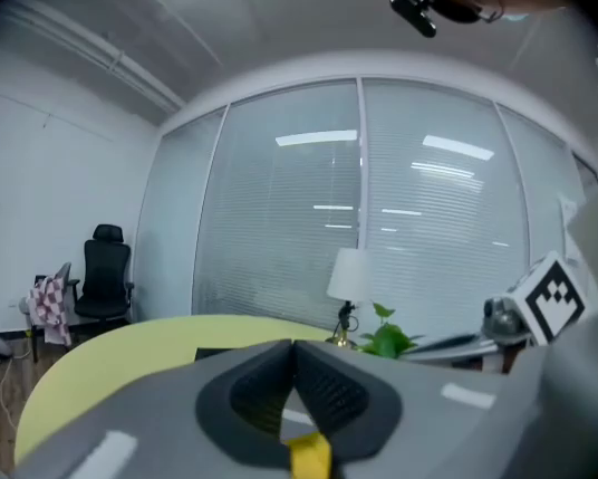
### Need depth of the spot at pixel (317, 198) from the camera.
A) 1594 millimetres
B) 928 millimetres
B)

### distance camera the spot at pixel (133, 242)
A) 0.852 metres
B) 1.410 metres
B)

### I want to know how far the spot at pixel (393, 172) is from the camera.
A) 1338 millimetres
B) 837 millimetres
B)

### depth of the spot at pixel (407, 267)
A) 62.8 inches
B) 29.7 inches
B)

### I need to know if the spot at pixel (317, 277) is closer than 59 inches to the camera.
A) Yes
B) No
A)

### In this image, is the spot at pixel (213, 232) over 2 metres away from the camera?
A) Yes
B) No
B)

